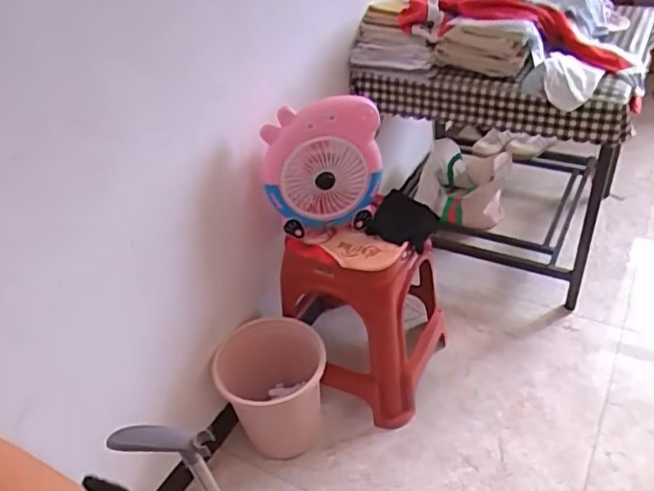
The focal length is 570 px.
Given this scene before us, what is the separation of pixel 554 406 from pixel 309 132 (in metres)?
0.889

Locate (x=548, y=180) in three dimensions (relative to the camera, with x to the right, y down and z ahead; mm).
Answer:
(744, -217, 1916)

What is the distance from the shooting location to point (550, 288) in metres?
1.593

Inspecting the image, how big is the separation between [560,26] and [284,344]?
98.4cm

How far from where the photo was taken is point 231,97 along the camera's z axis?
106.5 centimetres

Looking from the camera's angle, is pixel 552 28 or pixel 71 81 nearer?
pixel 71 81

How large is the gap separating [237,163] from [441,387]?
2.487 feet

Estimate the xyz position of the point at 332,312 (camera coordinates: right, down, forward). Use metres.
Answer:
(0.016, 0.204, 1.740)

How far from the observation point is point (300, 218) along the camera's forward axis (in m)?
1.256

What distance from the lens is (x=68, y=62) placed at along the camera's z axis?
29.03 inches

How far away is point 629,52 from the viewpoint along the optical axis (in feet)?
4.474

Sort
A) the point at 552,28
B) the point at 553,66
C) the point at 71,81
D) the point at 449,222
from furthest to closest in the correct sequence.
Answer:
1. the point at 449,222
2. the point at 552,28
3. the point at 553,66
4. the point at 71,81

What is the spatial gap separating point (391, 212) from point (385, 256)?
20.8 cm

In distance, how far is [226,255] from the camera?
1.336m

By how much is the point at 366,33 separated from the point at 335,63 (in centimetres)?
14.4

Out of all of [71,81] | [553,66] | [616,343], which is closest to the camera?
[71,81]

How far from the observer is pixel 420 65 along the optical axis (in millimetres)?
1330

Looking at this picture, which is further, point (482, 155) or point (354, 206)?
point (482, 155)

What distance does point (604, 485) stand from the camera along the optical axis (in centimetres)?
122.9

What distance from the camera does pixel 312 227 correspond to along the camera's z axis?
126.0 centimetres

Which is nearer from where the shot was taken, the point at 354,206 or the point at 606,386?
the point at 354,206

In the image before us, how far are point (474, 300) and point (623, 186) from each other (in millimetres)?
835

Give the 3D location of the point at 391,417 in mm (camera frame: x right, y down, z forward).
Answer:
(155, 415, 1380)
